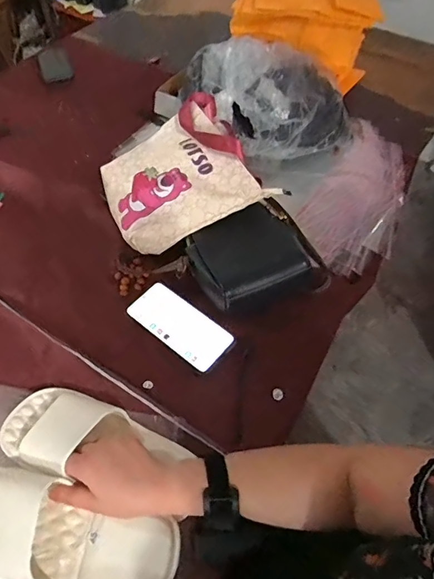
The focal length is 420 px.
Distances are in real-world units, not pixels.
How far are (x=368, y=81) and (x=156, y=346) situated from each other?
3.335 ft

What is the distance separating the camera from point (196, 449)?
0.524 m

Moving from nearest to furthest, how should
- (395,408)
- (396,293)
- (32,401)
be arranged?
1. (32,401)
2. (395,408)
3. (396,293)

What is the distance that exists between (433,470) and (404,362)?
1.194 m

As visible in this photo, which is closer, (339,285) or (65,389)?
(65,389)

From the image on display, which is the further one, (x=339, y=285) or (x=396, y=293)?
(x=396, y=293)

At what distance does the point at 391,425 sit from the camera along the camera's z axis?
1.304 metres

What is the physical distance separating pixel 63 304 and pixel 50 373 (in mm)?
130

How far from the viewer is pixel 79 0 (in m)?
2.069

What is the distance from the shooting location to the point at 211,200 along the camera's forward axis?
67.2 cm

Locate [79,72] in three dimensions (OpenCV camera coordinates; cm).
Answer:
(-35.6, -56.3, 109.8)

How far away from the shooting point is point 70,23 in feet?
7.712

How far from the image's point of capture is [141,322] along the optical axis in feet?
2.073

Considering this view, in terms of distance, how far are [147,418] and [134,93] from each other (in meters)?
0.789

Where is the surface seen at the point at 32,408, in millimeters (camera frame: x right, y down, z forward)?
(-239, 154, 547)

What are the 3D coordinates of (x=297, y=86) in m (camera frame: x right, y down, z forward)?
(0.150, -0.380, 0.789)

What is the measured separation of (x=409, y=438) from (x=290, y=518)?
99.9 cm

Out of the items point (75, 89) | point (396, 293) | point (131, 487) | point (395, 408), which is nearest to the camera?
point (131, 487)

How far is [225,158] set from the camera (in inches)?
27.98

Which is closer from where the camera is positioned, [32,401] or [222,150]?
[32,401]

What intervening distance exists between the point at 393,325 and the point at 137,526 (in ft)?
4.183

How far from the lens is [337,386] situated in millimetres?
1366

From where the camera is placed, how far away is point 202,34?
1.187 metres
